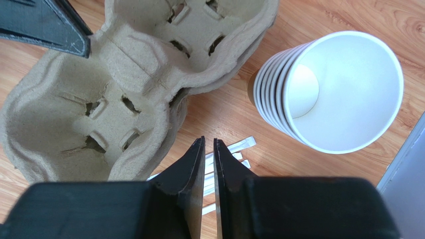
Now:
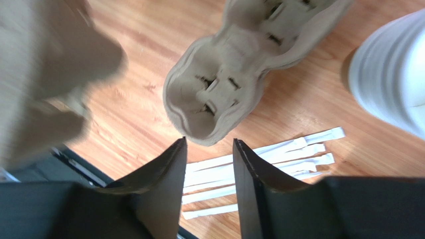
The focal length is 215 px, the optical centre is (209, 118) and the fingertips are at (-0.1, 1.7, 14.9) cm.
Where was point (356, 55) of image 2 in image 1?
[256, 78]
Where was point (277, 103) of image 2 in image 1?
[198, 119]
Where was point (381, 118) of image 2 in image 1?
[277, 128]
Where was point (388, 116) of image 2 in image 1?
[281, 126]
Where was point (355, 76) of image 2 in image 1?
[257, 95]
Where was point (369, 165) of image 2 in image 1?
[276, 166]
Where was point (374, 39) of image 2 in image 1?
[267, 66]
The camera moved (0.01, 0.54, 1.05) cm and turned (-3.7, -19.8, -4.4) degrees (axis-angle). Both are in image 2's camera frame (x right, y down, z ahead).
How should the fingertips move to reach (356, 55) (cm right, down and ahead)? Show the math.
In image 1: (256, 78)
Lens distortion: small
With the camera's turn undone = (256, 78) rotated by (3.7, 19.8, 4.4) degrees = (350, 63)
Shift in y = 63 − 55 = 8 px, too small to triangulate
Depth ≈ 18.4 cm
Right of the camera ≈ 12.7 cm
Down from the camera ≈ -5.5 cm
Offset = (right, down, depth) − fingertips = (12.7, -5.5, 18.4) − (-0.1, 1.7, 14.9) = (12.8, -7.2, 3.5) cm
Between the fingers? no
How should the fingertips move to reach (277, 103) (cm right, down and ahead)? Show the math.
In image 1: (198, 119)
Lens distortion: small
With the camera's turn undone = (198, 119) rotated by (3.7, 19.8, 4.4) degrees = (275, 107)
Shift in y = 107 − 103 = 4 px, too small to triangulate
Depth ≈ 29.9 cm
Right of the camera = (x − centre x) × depth / focal length = (277 − 209) × 29.9 / 215 = 9.5 cm
Down from the camera = (y − centre y) × depth / focal length = (103 − 118) × 29.9 / 215 = -2.1 cm
Offset = (right, down, depth) − fingertips = (9.5, -2.1, 29.9) − (-0.1, 1.7, 14.9) = (9.6, -3.8, 15.0) cm
Between the fingers? no
